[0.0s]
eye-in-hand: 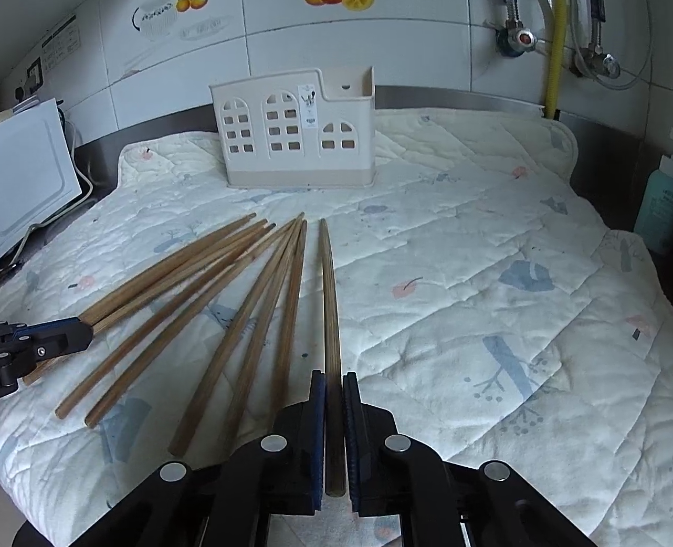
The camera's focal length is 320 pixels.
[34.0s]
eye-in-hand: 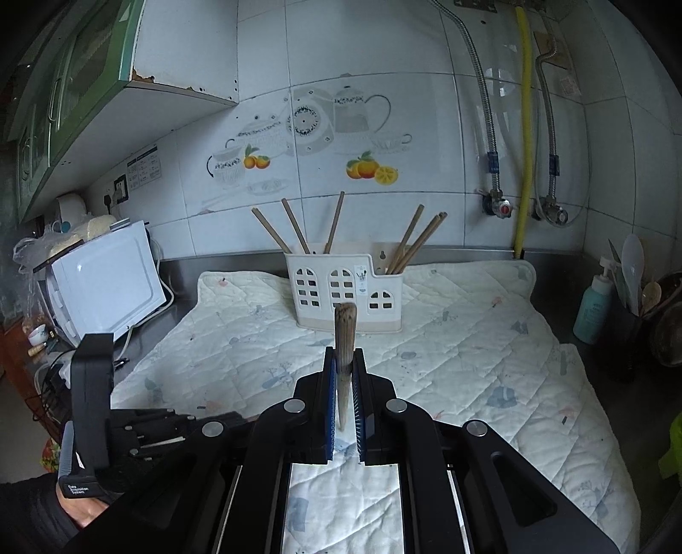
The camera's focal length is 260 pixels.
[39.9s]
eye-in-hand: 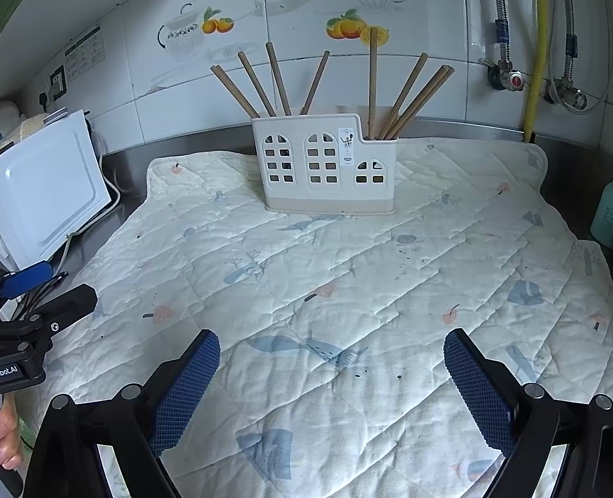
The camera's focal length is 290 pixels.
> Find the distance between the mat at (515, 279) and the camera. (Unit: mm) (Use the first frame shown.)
206 mm.
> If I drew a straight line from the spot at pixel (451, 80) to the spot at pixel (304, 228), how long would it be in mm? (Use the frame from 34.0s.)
440 mm.
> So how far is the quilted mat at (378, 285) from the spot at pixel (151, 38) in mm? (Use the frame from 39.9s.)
617 mm.
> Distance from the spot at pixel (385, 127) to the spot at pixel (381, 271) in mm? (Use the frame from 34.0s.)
277 mm.
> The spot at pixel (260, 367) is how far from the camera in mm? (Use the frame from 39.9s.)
219 mm.
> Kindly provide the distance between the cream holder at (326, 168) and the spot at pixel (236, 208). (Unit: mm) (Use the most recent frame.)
164 mm.
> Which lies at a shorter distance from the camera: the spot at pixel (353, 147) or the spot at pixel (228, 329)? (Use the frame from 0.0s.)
The spot at pixel (228, 329).
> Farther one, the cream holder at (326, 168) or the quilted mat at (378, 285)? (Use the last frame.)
The cream holder.
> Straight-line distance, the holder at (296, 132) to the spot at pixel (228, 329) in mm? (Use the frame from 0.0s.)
246 mm.
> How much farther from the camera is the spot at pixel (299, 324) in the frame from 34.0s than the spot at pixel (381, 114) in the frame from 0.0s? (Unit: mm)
82 mm.
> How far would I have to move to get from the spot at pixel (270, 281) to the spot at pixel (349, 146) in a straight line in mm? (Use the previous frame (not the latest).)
330 mm.
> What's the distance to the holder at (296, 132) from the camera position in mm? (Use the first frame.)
337 mm.
